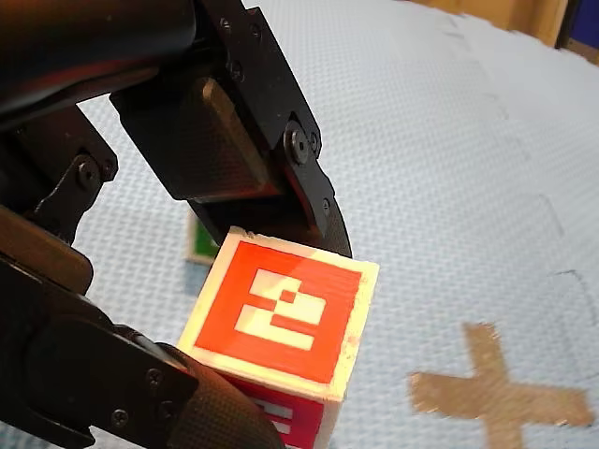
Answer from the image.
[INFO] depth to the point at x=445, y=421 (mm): 181
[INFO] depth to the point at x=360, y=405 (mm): 183
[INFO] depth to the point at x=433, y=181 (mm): 280
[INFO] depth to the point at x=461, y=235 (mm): 251
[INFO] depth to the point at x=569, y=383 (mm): 196
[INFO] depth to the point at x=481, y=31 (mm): 508
